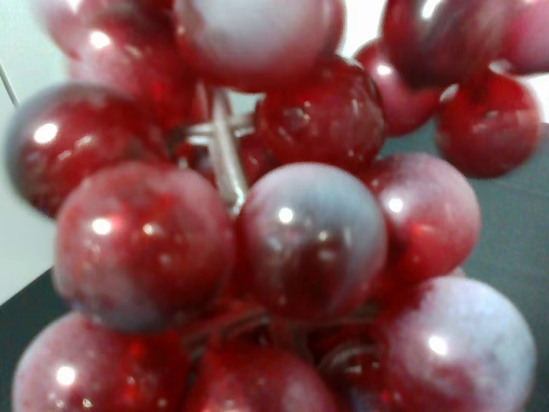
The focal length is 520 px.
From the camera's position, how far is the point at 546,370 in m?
0.362

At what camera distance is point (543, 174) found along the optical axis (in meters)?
0.525

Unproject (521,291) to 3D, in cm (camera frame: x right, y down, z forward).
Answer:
(19.6, 7.0, 41.8)

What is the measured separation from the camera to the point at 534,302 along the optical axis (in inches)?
16.03

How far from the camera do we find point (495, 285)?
42.7 cm

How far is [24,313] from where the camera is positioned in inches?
18.17

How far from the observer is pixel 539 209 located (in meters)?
0.490

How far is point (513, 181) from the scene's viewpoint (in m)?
0.526

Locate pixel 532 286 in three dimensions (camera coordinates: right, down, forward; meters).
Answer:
(0.206, 0.066, 0.421)

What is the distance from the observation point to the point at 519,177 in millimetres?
528

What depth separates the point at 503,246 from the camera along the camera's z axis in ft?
1.510

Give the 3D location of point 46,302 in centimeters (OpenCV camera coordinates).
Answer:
(-20.2, 8.8, 46.7)
